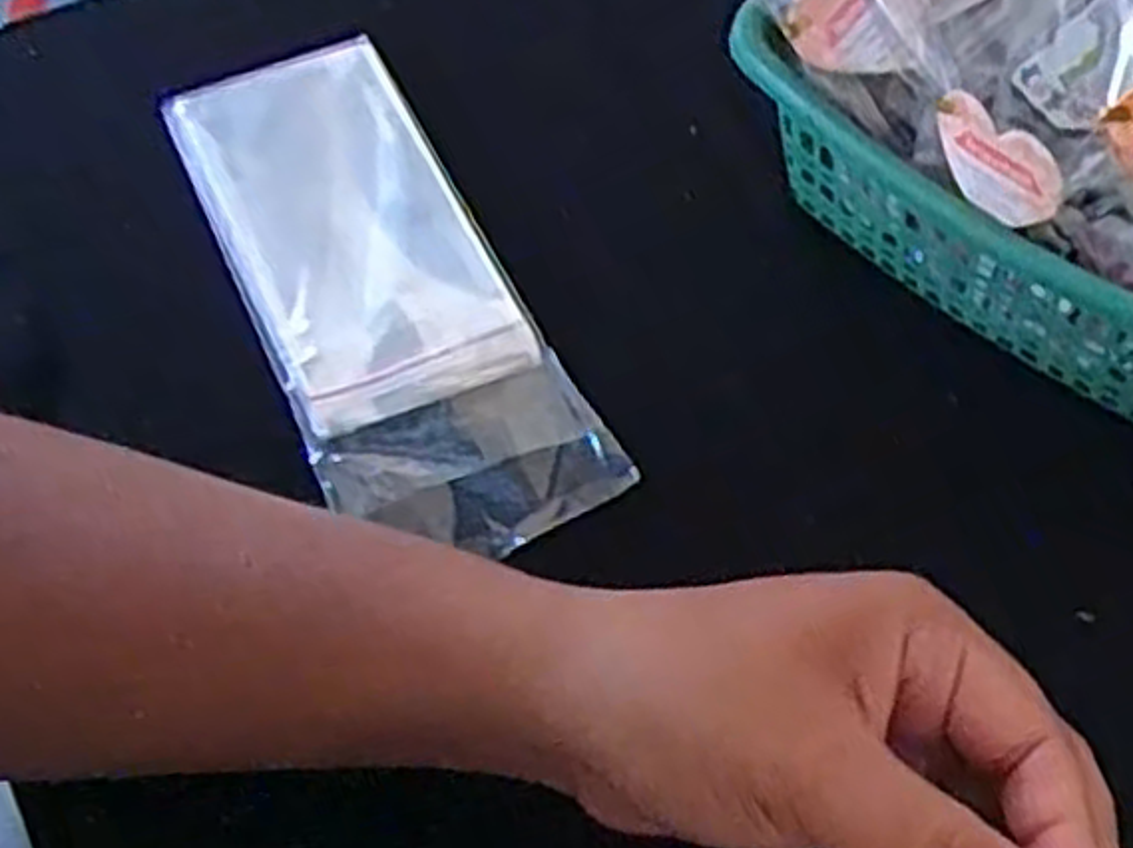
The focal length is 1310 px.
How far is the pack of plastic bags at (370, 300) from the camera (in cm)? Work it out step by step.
Edge pixels: (220, 80), (515, 553)
Physical size ≈ 18.8 cm
Size in the image = √((515 - 220)² + (553 - 80)²) = 557 px
Distance from the camera = focal length × physical size / size in the image = 1310 × 18.8 / 557 = 44.2 cm
